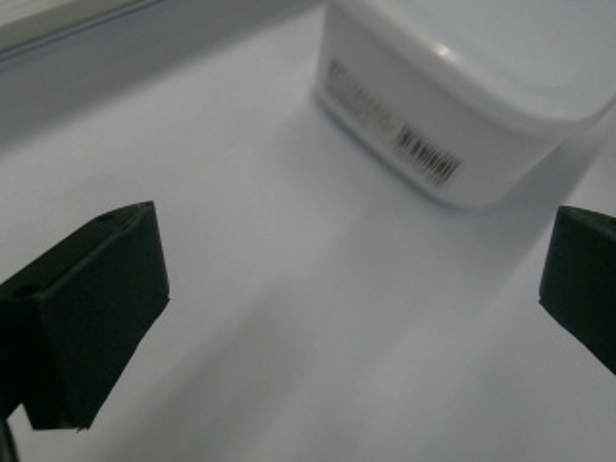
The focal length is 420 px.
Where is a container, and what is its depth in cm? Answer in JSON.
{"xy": [464, 81], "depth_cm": 12.9}
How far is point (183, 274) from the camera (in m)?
0.147
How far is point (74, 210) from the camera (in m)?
0.151
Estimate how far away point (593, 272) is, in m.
0.082
